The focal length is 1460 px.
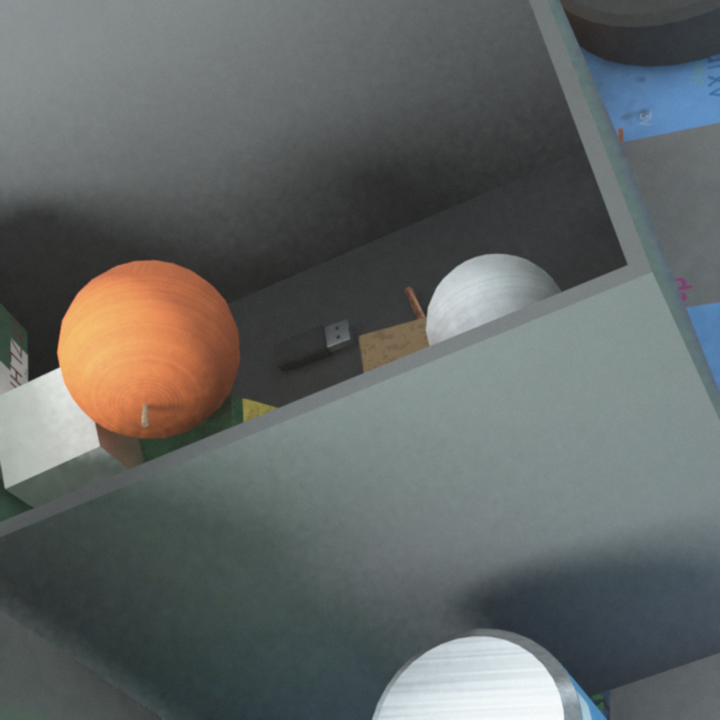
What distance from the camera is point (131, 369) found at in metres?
0.531

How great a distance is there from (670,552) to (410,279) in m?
0.250

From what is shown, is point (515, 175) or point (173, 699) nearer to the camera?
point (173, 699)

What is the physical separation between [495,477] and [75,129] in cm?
29.3

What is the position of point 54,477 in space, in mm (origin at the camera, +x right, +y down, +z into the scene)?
(-120, 46, 574)

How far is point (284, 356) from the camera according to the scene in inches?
26.62

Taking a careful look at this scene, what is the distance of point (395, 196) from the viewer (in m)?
0.684

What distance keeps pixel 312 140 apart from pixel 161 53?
0.083 m

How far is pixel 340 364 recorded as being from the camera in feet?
2.204

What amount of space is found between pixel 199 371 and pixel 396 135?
17.3cm

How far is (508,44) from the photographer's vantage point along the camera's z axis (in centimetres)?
62.3

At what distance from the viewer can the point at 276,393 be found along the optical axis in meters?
0.679

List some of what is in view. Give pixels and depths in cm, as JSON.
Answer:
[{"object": "block", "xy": [56, 443], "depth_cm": 57.2}]

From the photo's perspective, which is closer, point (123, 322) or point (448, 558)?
point (448, 558)

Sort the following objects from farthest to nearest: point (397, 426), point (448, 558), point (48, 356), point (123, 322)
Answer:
point (48, 356) → point (123, 322) → point (448, 558) → point (397, 426)

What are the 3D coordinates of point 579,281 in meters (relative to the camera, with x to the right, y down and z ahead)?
(0.097, -0.034, 0.640)

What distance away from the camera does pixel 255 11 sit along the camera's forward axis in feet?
1.934

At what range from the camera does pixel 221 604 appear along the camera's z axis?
1.461 ft
